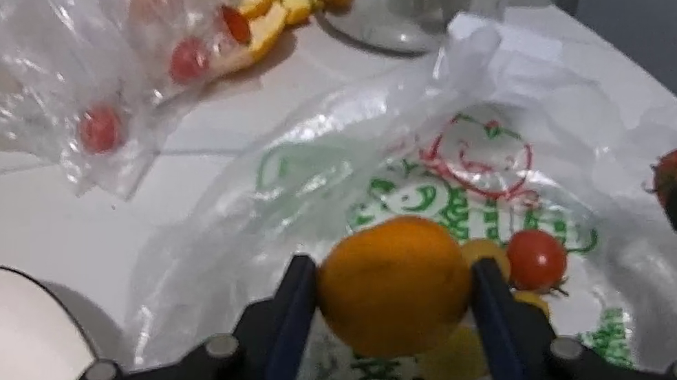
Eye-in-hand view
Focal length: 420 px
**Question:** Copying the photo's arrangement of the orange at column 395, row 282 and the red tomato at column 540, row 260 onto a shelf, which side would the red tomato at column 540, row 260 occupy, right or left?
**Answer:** right

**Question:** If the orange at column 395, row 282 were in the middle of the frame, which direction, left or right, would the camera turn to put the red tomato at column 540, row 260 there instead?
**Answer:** right

